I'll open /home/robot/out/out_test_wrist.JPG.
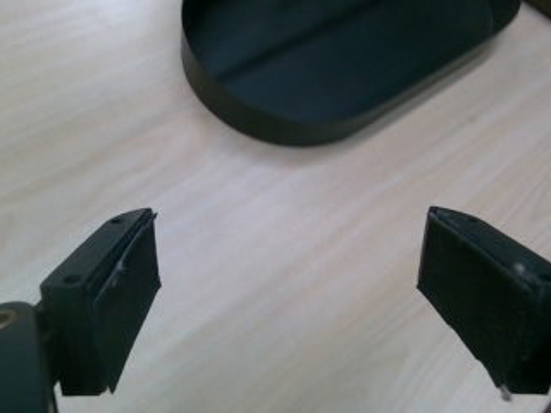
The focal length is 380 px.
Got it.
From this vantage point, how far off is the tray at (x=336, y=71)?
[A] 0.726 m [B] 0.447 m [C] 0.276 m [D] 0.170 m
C

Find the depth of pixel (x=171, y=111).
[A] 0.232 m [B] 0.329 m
A

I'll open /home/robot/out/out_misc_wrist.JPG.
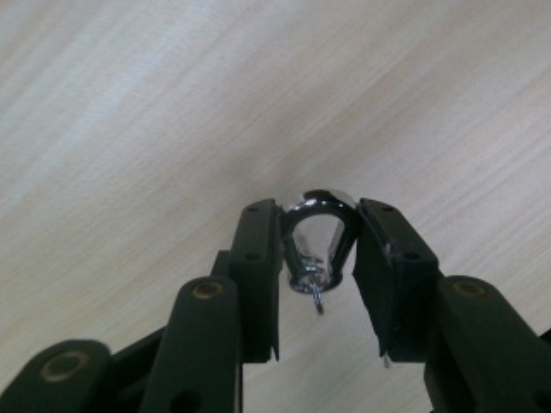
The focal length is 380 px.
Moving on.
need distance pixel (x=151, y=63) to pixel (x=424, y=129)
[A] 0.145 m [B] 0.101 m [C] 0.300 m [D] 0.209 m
B

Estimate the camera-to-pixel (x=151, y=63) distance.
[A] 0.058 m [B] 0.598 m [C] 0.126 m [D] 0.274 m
C

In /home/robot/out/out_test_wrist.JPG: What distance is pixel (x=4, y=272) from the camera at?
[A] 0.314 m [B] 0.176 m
B

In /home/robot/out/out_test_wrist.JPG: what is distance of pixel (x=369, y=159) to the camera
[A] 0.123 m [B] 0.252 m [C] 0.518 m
B

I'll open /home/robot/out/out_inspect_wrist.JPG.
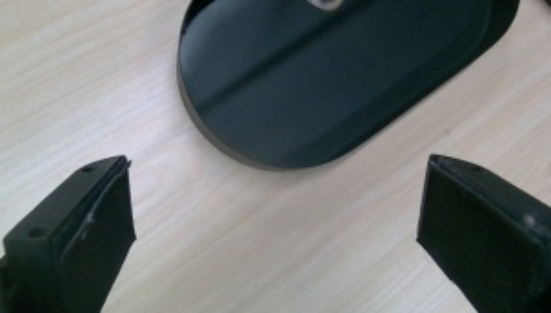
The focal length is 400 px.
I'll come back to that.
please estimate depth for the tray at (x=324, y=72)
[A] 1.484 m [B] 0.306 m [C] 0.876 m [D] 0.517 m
B

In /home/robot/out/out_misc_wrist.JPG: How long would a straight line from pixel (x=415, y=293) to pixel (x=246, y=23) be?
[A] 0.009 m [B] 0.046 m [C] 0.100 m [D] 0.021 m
C

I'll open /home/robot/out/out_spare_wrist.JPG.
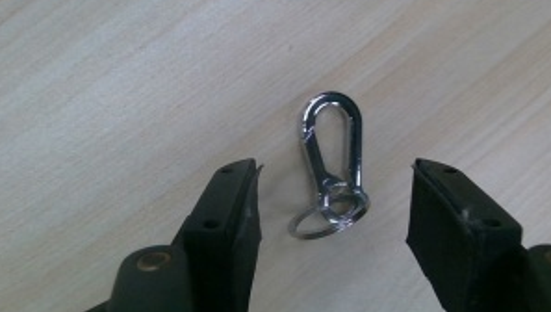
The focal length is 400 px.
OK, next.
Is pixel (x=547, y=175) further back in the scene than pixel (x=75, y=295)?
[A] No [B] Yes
B

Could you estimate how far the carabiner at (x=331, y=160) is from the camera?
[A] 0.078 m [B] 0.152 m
B

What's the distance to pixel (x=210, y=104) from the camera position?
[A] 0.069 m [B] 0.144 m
B

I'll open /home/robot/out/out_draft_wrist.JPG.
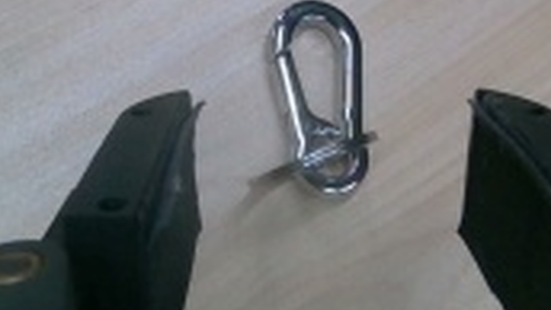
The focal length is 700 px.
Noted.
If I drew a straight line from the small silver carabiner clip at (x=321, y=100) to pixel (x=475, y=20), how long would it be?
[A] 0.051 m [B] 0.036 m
A

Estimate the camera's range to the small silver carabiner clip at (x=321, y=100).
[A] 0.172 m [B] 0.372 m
A

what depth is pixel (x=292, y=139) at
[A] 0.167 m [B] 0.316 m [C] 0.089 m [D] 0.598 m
A

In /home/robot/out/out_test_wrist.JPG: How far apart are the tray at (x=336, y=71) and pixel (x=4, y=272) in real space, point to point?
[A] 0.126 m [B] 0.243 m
B

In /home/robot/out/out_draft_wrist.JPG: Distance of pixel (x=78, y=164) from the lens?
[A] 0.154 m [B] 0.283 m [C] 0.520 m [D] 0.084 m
A

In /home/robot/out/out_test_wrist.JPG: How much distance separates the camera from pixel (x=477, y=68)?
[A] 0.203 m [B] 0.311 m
B

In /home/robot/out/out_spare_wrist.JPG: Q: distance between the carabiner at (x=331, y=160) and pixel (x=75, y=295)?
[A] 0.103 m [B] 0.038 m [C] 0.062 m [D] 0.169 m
A

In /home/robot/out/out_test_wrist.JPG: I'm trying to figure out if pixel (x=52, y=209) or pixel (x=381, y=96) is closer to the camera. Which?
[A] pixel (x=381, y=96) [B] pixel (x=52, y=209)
B

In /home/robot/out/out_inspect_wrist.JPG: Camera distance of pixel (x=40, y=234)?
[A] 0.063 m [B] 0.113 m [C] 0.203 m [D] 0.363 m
A

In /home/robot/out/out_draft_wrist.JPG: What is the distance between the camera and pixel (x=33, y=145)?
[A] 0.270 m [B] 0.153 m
B

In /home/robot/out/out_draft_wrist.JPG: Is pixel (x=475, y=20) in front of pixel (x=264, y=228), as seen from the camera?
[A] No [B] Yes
A

